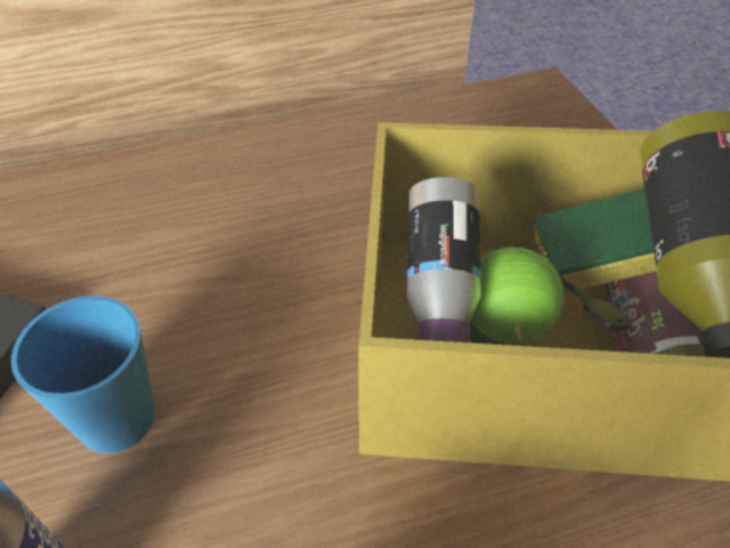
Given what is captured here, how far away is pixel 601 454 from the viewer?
40.8 cm

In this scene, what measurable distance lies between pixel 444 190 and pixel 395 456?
176 millimetres

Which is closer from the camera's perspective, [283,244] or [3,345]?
[3,345]

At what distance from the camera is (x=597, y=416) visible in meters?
0.375

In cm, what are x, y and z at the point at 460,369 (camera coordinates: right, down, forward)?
(5.1, 5.1, 35.1)

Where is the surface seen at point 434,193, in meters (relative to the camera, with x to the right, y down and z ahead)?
(0.041, -0.048, 0.389)

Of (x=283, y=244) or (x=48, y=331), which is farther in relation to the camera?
(x=283, y=244)

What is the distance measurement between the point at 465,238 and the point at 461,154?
12.4 cm

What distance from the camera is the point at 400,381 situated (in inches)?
14.31

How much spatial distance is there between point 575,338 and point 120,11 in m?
0.659

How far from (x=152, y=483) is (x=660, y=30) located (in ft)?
7.931

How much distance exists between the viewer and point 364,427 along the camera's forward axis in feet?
1.325

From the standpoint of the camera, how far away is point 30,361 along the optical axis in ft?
1.273

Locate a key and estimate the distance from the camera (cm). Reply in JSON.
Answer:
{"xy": [601, 309], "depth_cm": 39.8}

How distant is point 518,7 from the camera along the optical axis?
2422mm

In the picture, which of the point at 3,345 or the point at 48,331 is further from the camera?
the point at 3,345

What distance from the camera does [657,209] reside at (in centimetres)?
39.7

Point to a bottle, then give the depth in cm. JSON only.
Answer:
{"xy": [714, 228], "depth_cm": 36.3}

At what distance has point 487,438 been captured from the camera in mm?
403

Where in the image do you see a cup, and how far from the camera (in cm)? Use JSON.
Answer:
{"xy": [82, 361], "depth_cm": 43.0}
